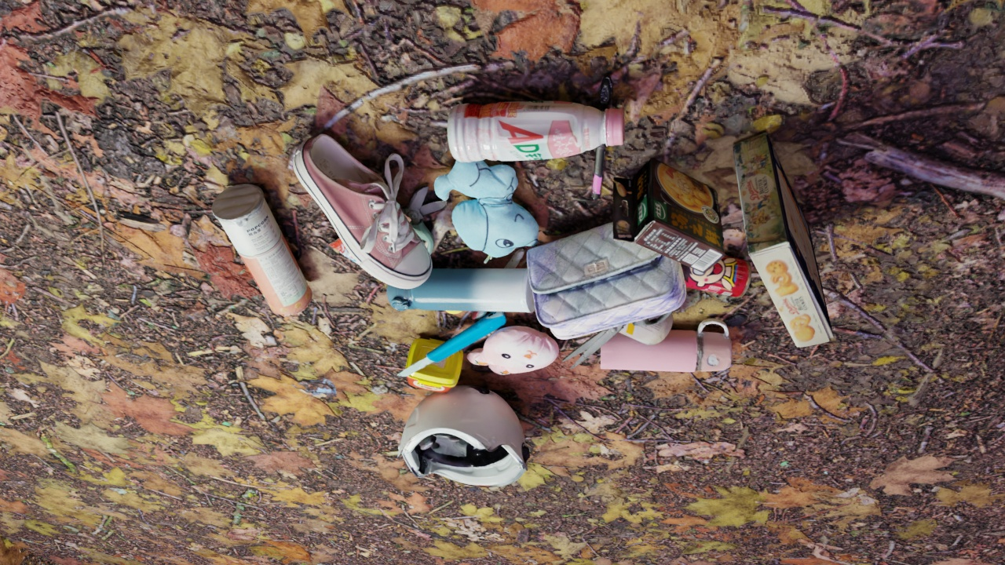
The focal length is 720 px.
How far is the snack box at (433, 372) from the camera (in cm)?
123.1
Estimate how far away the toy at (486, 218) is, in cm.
94.8
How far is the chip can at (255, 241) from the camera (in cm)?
104.8
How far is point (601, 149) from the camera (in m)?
0.856
